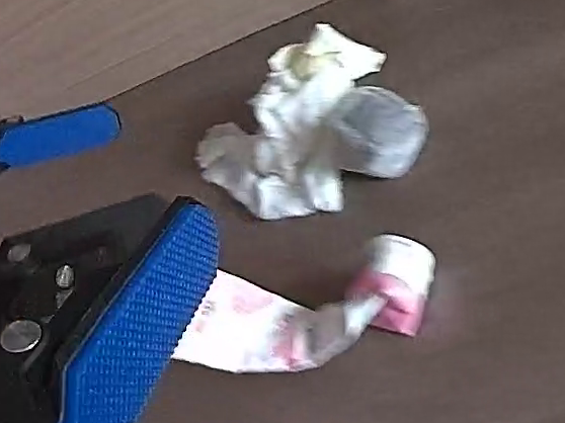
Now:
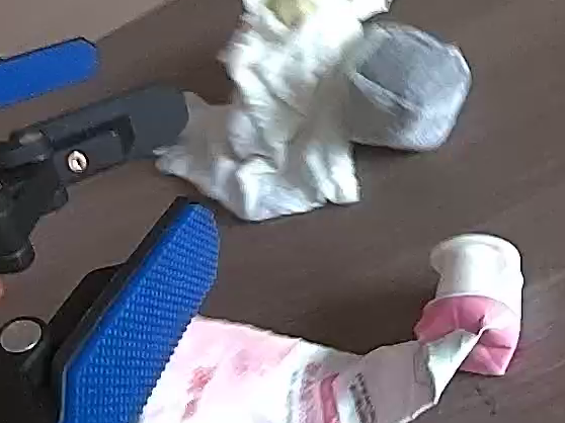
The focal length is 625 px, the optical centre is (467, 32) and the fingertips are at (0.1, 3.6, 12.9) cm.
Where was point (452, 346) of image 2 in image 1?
[369, 308]
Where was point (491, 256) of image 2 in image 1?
[403, 250]
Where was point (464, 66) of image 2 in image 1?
[422, 118]
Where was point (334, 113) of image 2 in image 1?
[331, 146]
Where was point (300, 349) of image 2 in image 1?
[277, 301]
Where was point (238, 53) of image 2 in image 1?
[262, 100]
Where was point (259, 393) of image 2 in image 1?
[247, 327]
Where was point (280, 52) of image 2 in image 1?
[293, 100]
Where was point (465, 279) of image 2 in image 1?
[383, 264]
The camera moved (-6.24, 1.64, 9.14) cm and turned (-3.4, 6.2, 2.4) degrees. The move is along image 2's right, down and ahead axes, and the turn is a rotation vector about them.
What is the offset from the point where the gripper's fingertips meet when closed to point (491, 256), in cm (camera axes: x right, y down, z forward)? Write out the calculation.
Match in image 1: (403, 250)
Lens distortion: small
Corrected for the turn = (403, 250) rotated by (3.4, -6.2, -2.4) degrees = (344, 216)
Disparity in x = 344 - 491 = -147 px
Pixels from centre = 344 - 467 = -123 px
Depth = (focal length * move right - pixels from centre * move ahead) / disparity = (625 * (-6.24) - (-123) * 9.14) / (-147) = (-3900 - (-1124.22)) / (-147) = -2775.78 / (-147) = 18.9 cm
Right of the camera: about 0.8 cm
Down from the camera: about 7.1 cm
Offset = (right, down, depth) - fingertips = (0.8, 7.1, 18.9) - (0.1, 3.6, 12.9) = (0.7, 3.5, 6.0) cm
If I closed now, would that point be between the fingertips? no
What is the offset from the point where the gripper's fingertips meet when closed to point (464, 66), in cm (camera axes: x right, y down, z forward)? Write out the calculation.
Match in image 1: (422, 118)
Lens distortion: small
Corrected for the turn = (422, 118) rotated by (3.4, -6.2, -2.4) degrees = (357, 85)
Disparity in x = 357 - 464 = -107 px
Pixels from centre = 357 - 467 = -110 px
Depth = (focal length * move right - pixels from centre * move ahead) / disparity = (625 * (-6.24) - (-110) * 9.14) / (-107) = (-3900 - (-1005.4)) / (-107) = -2894.6 / (-107) = 27.1 cm
Right of the camera = (x - centre x) * depth / focal length = (464 - 467) * 27.1 / 625 = -0.1 cm
Down from the camera = (y - centre y) * depth / focal length = (66 - 32) * 27.1 / 625 = 1.5 cm
Offset = (right, down, depth) - fingertips = (-0.1, 1.5, 27.1) - (0.1, 3.6, 12.9) = (-0.2, -2.1, 14.2) cm
If I closed now, would that point be between the fingertips? no
